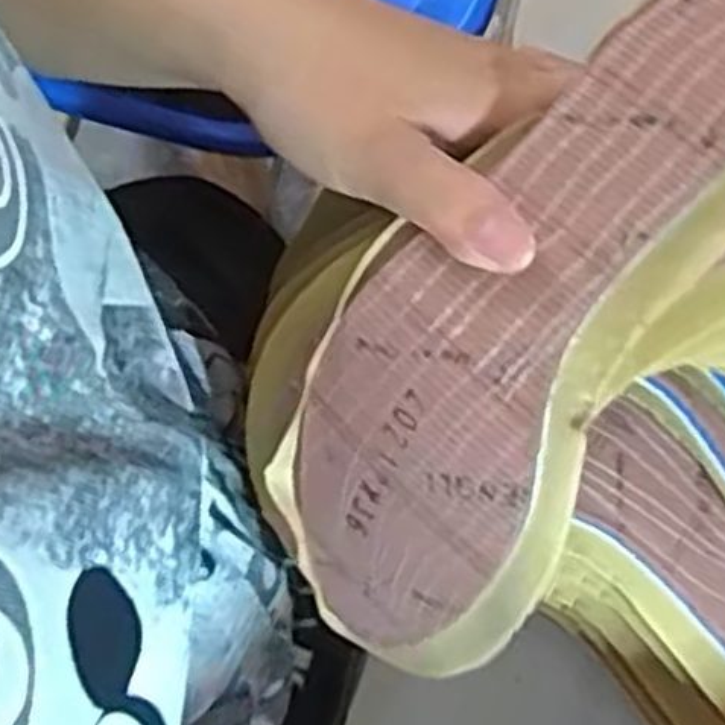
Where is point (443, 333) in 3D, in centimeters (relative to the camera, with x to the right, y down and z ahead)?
(2.3, -0.8, 30.6)

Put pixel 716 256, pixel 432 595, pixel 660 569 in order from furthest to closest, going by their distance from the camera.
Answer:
pixel 660 569 > pixel 432 595 > pixel 716 256

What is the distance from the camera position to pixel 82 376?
27.9cm

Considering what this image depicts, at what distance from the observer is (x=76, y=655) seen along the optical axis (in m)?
0.230

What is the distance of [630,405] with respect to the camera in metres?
0.391

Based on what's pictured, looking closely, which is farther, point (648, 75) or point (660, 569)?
point (660, 569)

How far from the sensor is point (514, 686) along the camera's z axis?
43.3 centimetres

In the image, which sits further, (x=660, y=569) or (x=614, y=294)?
(x=660, y=569)

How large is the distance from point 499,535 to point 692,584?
0.355 feet

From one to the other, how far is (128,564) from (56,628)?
0.037m

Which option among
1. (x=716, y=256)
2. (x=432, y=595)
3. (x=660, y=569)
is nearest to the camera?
(x=716, y=256)

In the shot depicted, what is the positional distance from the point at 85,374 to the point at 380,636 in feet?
0.425

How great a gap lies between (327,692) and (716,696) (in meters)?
0.161

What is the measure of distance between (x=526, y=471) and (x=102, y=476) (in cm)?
11.3

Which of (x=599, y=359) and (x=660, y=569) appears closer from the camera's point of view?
(x=599, y=359)

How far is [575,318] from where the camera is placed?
0.970 ft

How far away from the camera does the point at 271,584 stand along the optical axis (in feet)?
1.297

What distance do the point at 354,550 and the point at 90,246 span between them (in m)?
0.124

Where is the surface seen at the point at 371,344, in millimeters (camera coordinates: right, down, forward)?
(3, -5, 317)

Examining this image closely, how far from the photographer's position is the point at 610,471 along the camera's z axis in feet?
1.238

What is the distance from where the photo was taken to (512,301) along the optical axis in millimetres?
301

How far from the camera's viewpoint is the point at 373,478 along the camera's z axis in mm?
326

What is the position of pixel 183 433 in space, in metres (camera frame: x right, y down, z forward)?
(-0.048, 0.019, 0.294)
